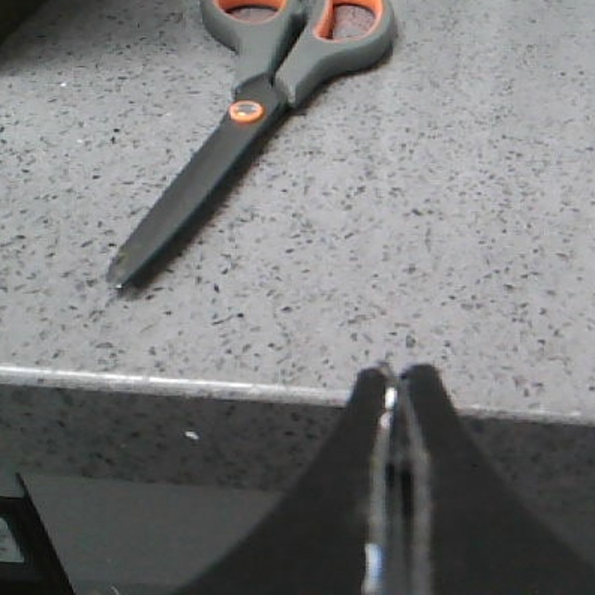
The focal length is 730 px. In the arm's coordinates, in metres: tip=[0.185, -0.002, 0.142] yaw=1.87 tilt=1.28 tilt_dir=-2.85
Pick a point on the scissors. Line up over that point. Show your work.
Scissors: at (290, 51)
Going straight down, the gripper lands at: (400, 543)
Error right in the image ≈ -0.038 m
Error up in the image ≈ 0.184 m
Image right, in the arm's axes = (cos(yaw), sin(yaw)) = (cos(1.87), sin(1.87)) = (-0.295, 0.956)
Image up, in the arm's axes = (-sin(yaw), cos(yaw)) = (-0.956, -0.295)
Move = error right × image right + error up × image up = -0.038 × (-0.295, 0.956) + 0.184 × (-0.956, -0.295) = (-0.165, -0.091) m
Target = tip + move = (0.185, -0.002) + (-0.165, -0.091) = (0.020, -0.093) m
Distance to move = √((-0.165)² + (-0.091)²) = 0.188 m
Lined up before the move (within 0.02 m)? 0.188 ≥ 0.02, so no
